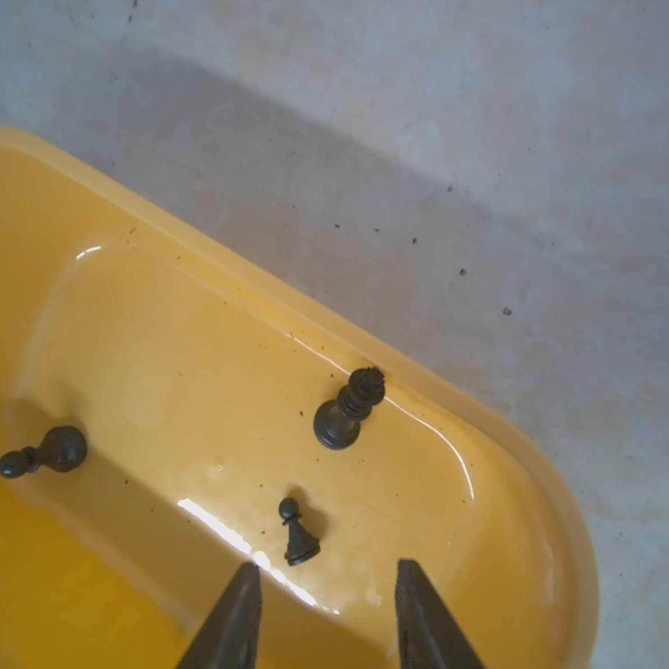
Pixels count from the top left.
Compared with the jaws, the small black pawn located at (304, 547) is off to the left.
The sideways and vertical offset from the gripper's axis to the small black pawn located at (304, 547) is 1.2 cm to the left and 5.1 cm down.
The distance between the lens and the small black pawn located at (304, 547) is 15.7 cm.
